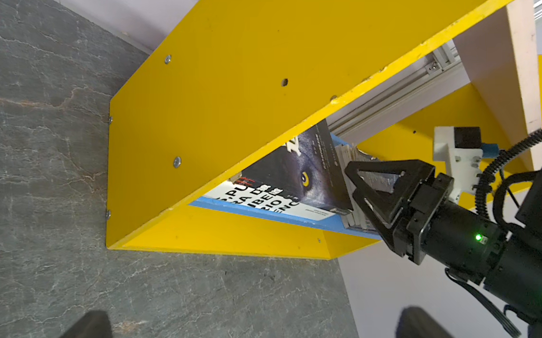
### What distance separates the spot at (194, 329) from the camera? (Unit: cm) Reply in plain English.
Measured from the camera, the spot at (194, 329) is 40.9 cm away.

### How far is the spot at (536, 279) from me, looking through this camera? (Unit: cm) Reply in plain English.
From the lens, the spot at (536, 279) is about 28.5 cm away.

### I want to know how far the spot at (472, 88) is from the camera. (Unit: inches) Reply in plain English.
Looking through the camera, the spot at (472, 88) is about 24.4 in away.

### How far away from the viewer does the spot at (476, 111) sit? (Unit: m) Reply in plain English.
From the lens, the spot at (476, 111) is about 0.609 m away.

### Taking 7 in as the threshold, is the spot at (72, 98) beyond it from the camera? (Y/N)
Y

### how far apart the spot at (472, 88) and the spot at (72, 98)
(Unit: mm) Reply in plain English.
As the crow flies, the spot at (472, 88) to the spot at (72, 98) is 671 mm.

